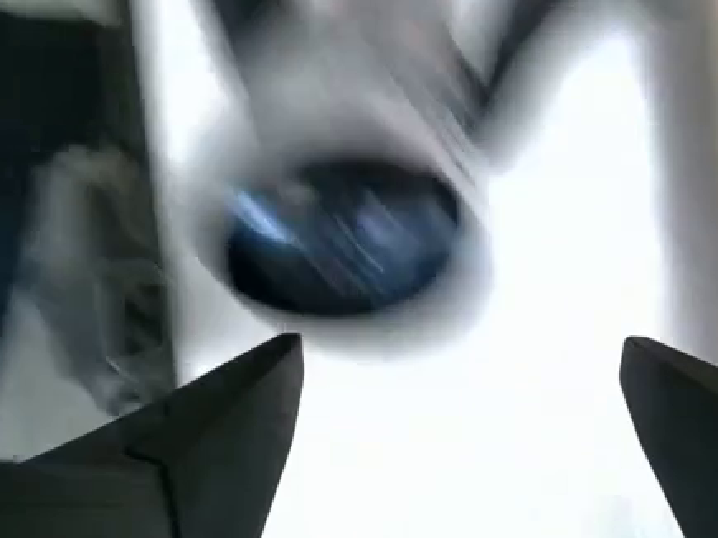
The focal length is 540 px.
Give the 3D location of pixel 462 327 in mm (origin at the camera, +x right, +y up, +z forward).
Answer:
(50, -28, 251)

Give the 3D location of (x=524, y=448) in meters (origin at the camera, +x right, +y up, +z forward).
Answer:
(0.079, -0.085, 0.247)

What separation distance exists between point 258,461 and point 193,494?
19mm

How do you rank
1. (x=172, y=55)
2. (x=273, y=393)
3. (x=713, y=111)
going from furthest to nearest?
(x=172, y=55) → (x=713, y=111) → (x=273, y=393)

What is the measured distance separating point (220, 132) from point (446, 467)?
7.75 inches

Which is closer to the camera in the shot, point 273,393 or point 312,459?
point 273,393

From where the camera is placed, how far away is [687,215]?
231 millimetres

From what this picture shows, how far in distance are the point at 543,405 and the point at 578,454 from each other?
0.094 feet

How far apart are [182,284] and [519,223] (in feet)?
0.545

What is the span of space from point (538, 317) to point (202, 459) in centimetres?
20.5

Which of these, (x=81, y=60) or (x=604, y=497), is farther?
(x=81, y=60)

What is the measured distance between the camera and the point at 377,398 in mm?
259

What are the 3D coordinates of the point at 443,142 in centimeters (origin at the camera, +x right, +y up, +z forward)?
(4.0, 6.0, 25.0)

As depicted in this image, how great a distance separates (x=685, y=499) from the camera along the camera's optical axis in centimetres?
8.0

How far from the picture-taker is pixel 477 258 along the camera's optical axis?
0.815ft

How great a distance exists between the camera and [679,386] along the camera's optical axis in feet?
0.266

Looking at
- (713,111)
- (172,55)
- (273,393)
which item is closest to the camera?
(273,393)

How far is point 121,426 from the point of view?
7.0 cm

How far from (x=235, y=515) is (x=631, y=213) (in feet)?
0.727

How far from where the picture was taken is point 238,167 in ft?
0.878

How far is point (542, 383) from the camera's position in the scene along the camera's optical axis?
24.5cm

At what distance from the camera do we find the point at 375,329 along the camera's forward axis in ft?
0.841
